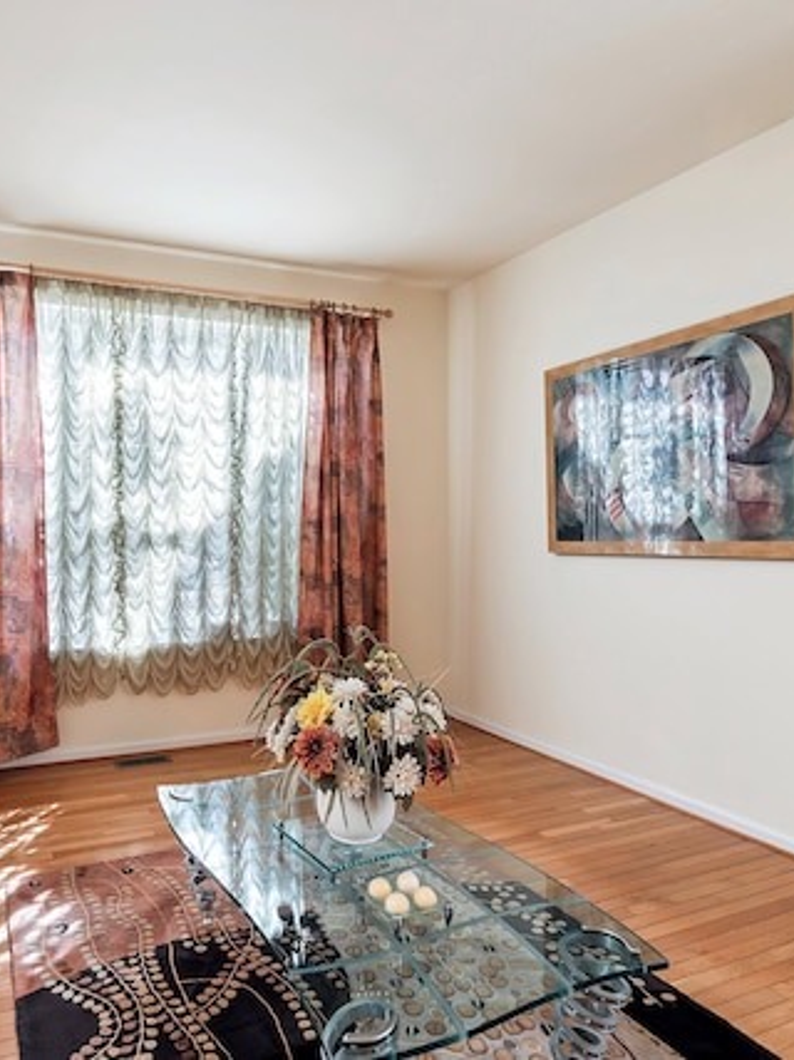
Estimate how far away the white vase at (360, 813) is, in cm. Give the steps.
Endpoints: (315, 810), (397, 810)
True size: about 22.5 cm
Size in pixels = 397 - 315 = 82 px
Focal length: about 720 px
Depth = focal length * true size / size in pixels = 720 * 22.5 / 82 = 197.6 cm
